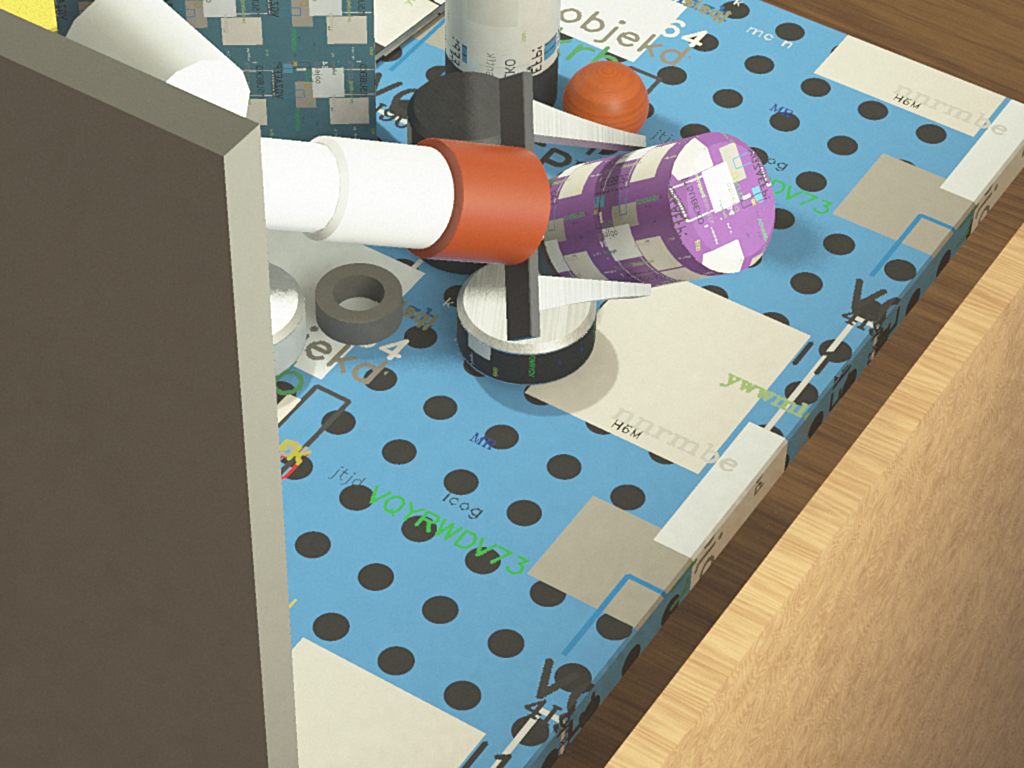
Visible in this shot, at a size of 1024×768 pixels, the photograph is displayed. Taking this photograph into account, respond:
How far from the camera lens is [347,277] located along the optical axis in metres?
1.705

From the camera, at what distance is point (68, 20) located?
170.1 centimetres

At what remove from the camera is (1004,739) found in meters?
1.931

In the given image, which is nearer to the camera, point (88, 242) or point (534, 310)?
point (88, 242)

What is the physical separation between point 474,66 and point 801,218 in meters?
0.235

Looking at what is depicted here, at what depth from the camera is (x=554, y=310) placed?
5.460 ft

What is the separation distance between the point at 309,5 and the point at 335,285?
0.173 meters

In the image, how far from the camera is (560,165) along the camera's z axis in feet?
5.943

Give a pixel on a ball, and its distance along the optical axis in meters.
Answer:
(608, 96), 1.784 meters

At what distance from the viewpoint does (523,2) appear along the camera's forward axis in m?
1.765

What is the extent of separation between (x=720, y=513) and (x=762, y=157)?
0.319 m

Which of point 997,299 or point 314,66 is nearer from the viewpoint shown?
point 997,299

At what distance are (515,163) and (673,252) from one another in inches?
3.61

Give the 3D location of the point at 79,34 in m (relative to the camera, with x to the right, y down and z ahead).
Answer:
(-0.174, -0.140, 1.109)

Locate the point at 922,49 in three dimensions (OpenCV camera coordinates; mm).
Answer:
(439, -358, 2953)

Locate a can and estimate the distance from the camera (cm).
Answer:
(524, 357), 164.6 cm

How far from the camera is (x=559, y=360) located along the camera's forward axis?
5.427ft

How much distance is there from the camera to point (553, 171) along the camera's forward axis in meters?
1.807
